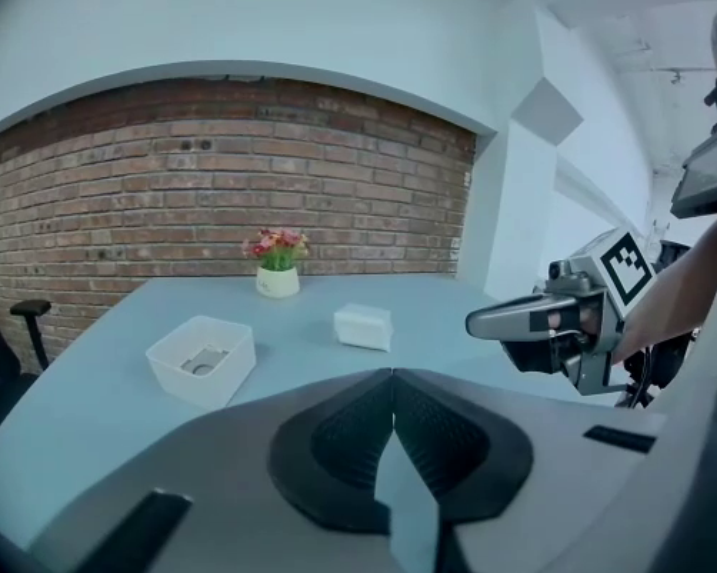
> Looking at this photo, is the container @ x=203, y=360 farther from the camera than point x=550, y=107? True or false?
False
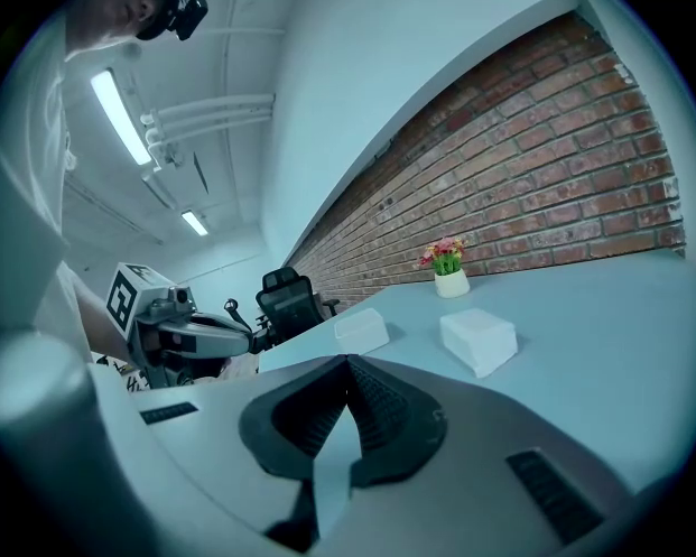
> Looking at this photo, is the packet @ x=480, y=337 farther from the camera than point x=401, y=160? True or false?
False
